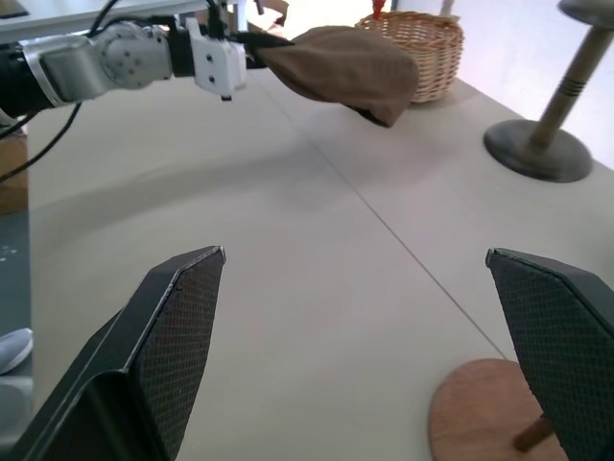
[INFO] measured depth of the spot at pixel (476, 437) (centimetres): 29.6
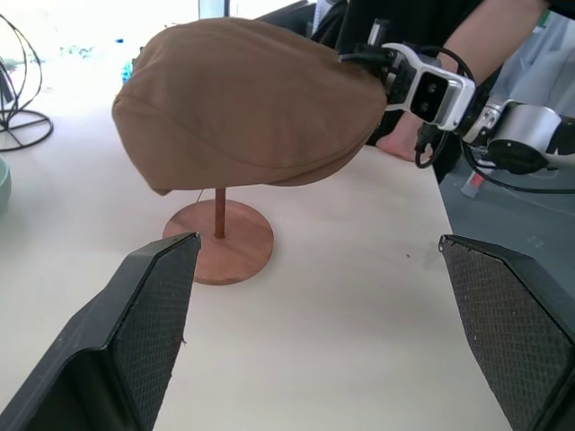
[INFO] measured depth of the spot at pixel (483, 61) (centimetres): 55.3
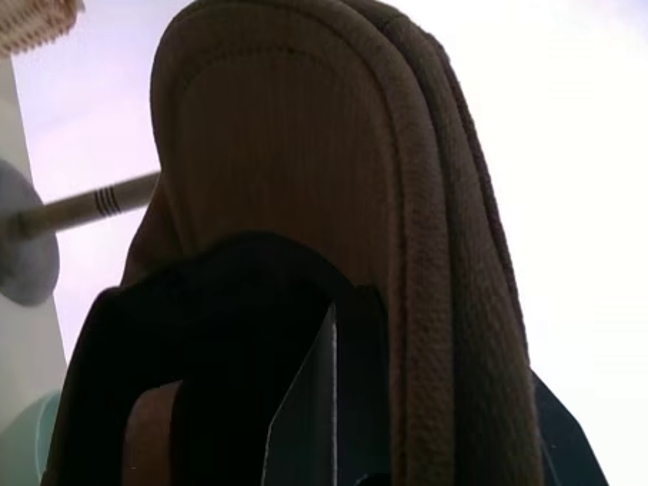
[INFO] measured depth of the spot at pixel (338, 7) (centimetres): 8.1
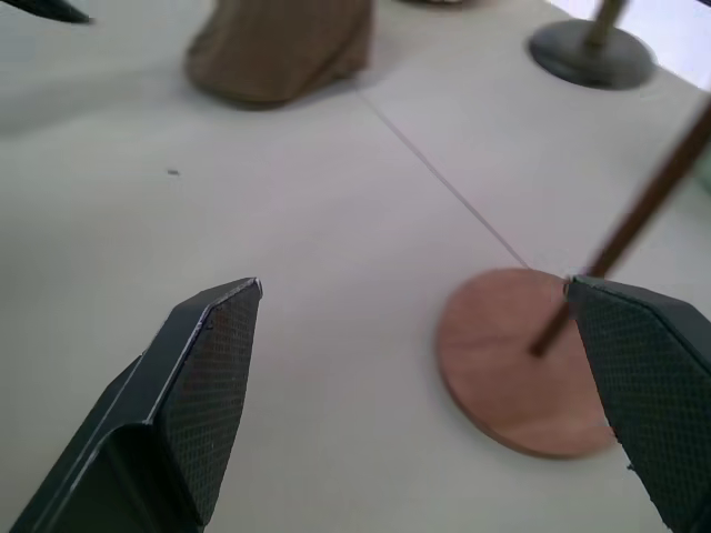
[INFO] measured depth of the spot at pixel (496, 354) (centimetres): 30.4
